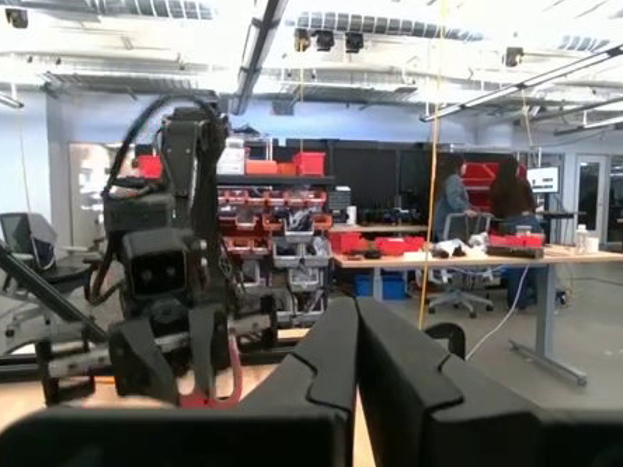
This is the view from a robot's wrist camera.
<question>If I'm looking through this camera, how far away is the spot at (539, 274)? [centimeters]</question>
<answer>approximately 282.4 cm</answer>
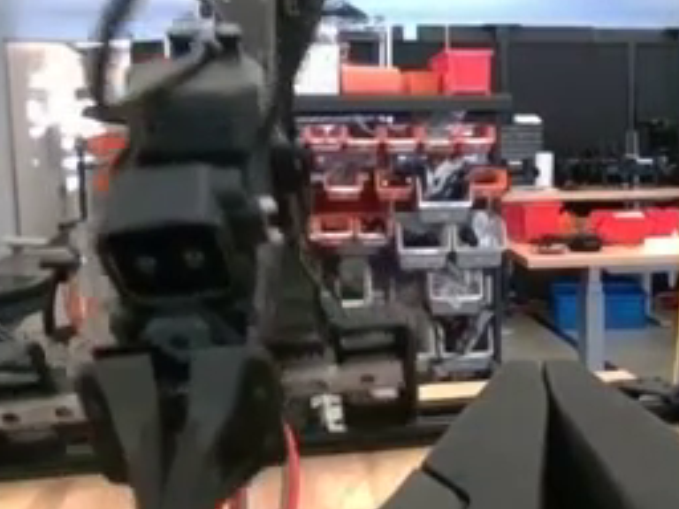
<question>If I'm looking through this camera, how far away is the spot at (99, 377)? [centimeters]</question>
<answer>approximately 32.6 cm</answer>
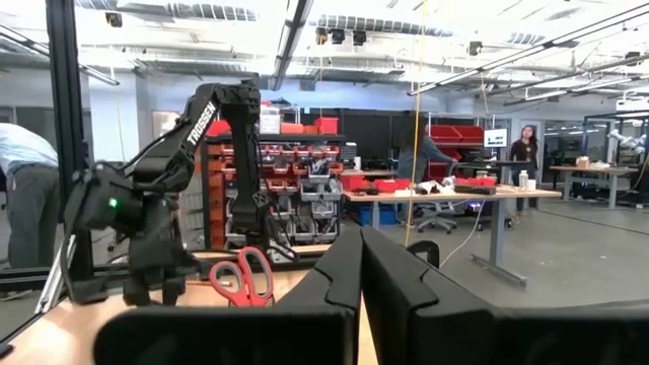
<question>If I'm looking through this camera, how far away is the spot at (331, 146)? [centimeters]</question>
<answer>approximately 232.3 cm</answer>
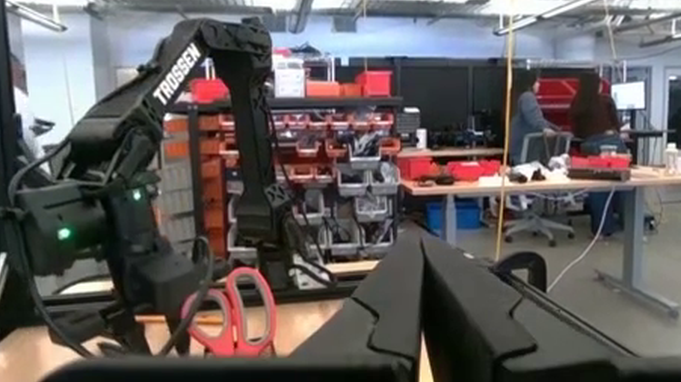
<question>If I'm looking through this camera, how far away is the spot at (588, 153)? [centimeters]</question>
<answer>approximately 281.1 cm</answer>
